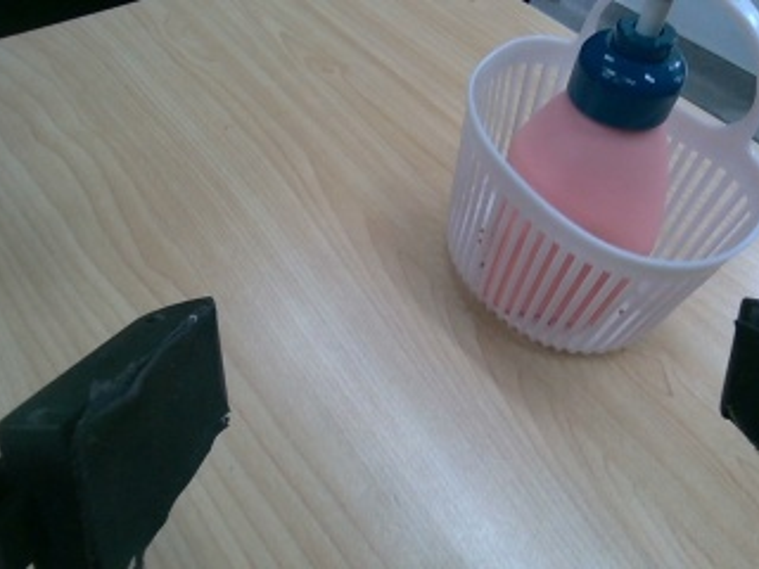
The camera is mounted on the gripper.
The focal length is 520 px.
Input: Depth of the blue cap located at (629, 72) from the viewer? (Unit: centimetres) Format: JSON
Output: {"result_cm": 17}
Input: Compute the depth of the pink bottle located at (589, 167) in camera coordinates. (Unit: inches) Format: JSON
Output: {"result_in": 7}
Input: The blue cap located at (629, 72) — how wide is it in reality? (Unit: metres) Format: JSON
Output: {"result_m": 0.04}
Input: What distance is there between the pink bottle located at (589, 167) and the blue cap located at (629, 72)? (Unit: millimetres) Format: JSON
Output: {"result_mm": 34}
